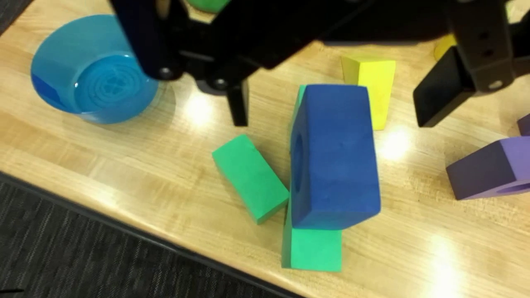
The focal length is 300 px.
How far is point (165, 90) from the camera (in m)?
0.343
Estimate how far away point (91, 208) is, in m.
0.303
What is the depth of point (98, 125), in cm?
32.4
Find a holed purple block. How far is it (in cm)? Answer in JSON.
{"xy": [490, 174], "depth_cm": 27.6}
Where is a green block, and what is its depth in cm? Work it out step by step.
Location: (240, 170)
Edge pixels: (235, 188), (268, 166)
Size in the image = √((268 − 235)² + (188 − 166)²) = 40 px
Actual size ≈ 3.7 cm
Distance = focal length × actual size / size in the image = 300 × 3.7 / 40 = 27.8 cm
